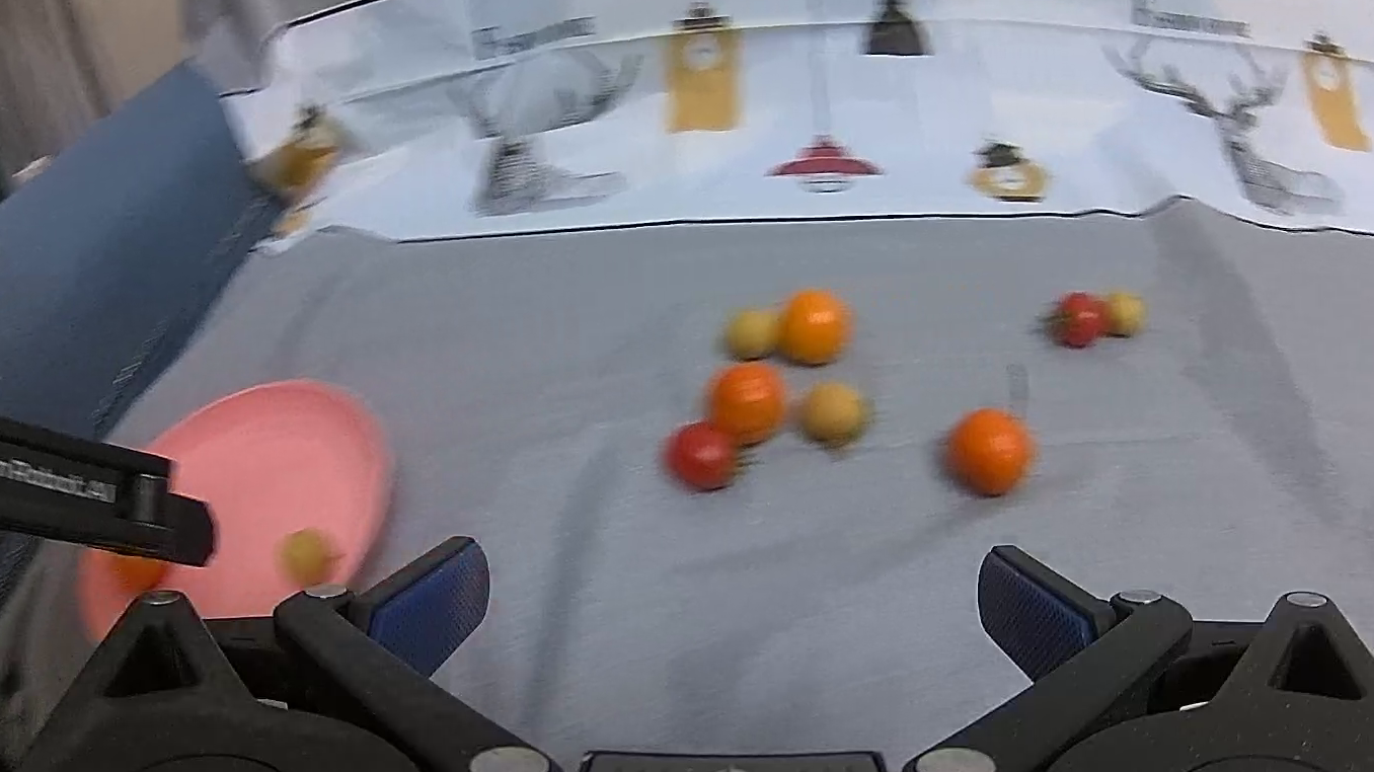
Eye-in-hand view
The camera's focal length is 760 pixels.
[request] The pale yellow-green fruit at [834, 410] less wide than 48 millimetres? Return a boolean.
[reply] true
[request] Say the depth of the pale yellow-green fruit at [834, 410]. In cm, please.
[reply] about 34.7 centimetres
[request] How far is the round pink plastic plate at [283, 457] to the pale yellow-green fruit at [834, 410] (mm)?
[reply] about 293 millimetres
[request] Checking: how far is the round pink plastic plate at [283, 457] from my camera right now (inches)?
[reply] about 14.1 inches
